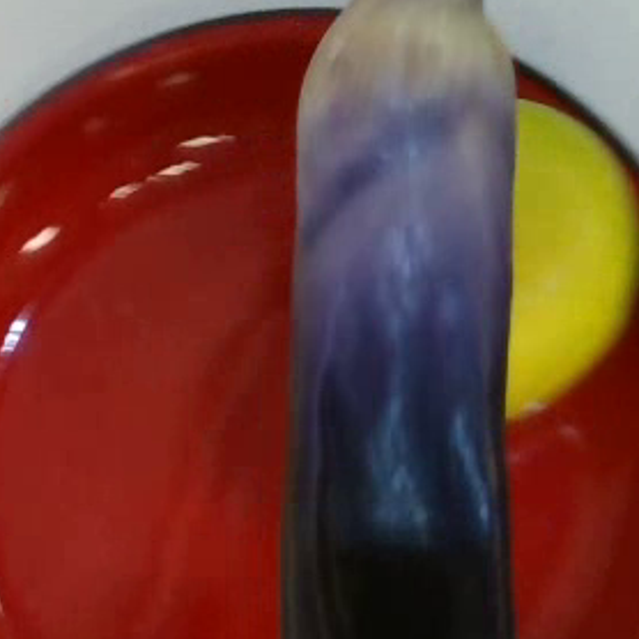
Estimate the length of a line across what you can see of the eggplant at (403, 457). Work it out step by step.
True size ~ 2.4 cm
Edges: (291, 461), (502, 455)
Apparent size = sqrt((502 - 291)**2 + (461 - 455)**2) = 211 px
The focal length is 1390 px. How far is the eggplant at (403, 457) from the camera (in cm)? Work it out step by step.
Depth = focal length * true size / apparent size = 1390 * 2.4 / 211 = 15.8 cm
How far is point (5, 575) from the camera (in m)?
0.426
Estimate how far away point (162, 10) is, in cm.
44.3
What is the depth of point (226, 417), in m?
0.416
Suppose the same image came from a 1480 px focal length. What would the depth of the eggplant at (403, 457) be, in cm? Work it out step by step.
Depth = focal length * true size / apparent size = 1480 * 2.4 / 211 = 16.8 cm
